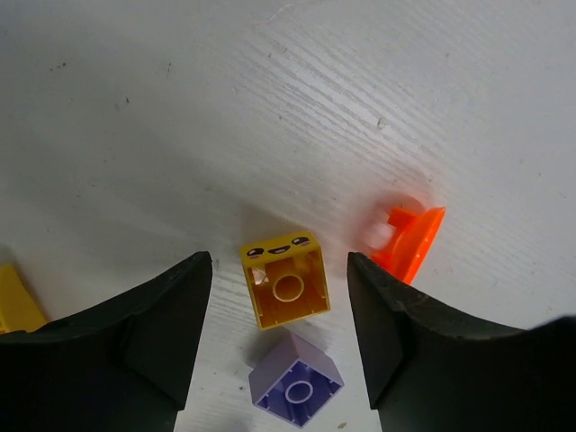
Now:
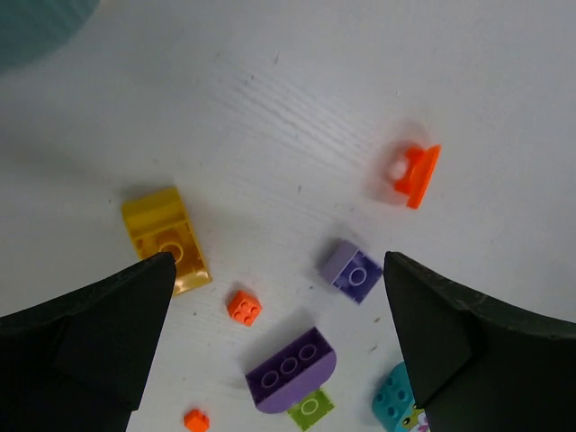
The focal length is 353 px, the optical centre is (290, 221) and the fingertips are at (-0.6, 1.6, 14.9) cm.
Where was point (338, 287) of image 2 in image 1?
[267, 407]
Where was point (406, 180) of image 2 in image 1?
[387, 252]
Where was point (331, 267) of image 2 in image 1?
[261, 376]
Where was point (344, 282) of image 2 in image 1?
[277, 398]
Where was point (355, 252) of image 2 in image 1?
[295, 362]
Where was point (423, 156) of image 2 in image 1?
[416, 221]
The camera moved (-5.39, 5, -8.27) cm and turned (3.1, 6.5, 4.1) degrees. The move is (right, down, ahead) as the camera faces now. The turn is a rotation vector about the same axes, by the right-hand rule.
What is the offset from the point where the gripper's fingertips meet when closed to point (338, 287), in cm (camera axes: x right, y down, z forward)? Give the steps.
In image 1: (267, 407)
Lens distortion: small
Corrected for the turn = (267, 407) rotated by (-3.1, -6.5, -4.1) degrees = (240, 437)
Parallax in y = 437 − 287 = 150 px
Pixels from centre = 437 − 221 = 216 px
Depth = (focal length × move down − pixels from centre × move ahead) ÷ parallax = (353 × 5 − 216 × (-8.27)) ÷ 150 = (1765 − (-1786.32)) ÷ 150 = 3551.32 ÷ 150 = 23.7 cm
Right of the camera = (x − centre x) × depth ÷ focal length = (338 − 290) × 23.7 ÷ 353 = 3.2 cm
Down from the camera = (y − centre y) × depth ÷ focal length = (287 − 221) × 23.7 ÷ 353 = 4.4 cm
From the fingertips = (right, down, depth) − fingertips = (3.2, 4.4, 23.7) − (-0.6, 1.6, 14.9) = (3.8, 2.8, 8.8) cm
Would closing now pinch that exact spot? no
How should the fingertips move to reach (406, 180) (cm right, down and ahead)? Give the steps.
In image 1: (387, 252)
Lens distortion: small
Corrected for the turn = (387, 252) rotated by (-3.1, -6.5, -4.1) degrees = (348, 265)
Parallax in y = 265 − 180 = 85 px
Pixels from centre = 265 − 221 = 44 px
Depth = (focal length × move down − pixels from centre × move ahead) ÷ parallax = (353 × 5 − 44 × (-8.27)) ÷ 85 = (1765 − (-363.88)) ÷ 85 = 2128.88 ÷ 85 = 25.0 cm
Right of the camera = (x − centre x) × depth ÷ focal length = (406 − 290) × 25.0 ÷ 353 = 8.2 cm
Down from the camera = (y − centre y) × depth ÷ focal length = (180 − 221) × 25.0 ÷ 353 = -2.9 cm
From the fingertips = (right, down, depth) − fingertips = (8.2, -2.9, 25.0) − (-0.6, 1.6, 14.9) = (8.8, -4.5, 10.1) cm
Would closing now pinch that exact spot? no
